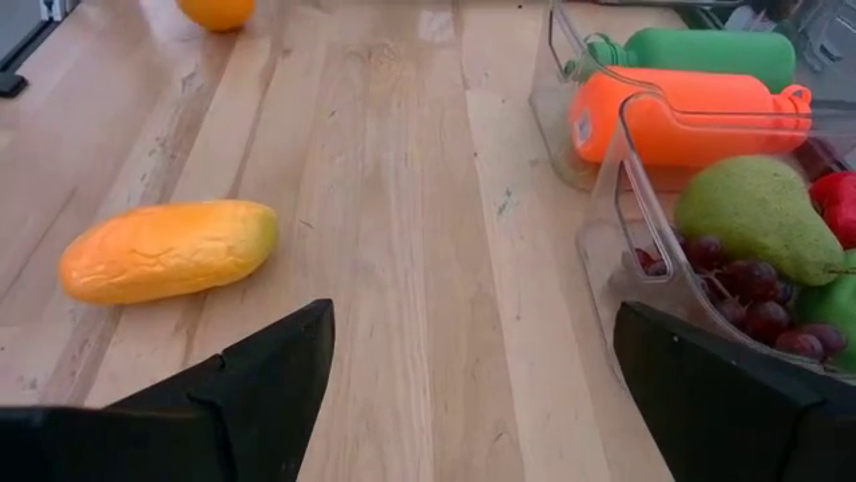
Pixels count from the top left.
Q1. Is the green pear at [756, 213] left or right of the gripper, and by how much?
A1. 18.3 centimeters to the right

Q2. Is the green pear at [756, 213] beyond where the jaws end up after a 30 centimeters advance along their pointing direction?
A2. no

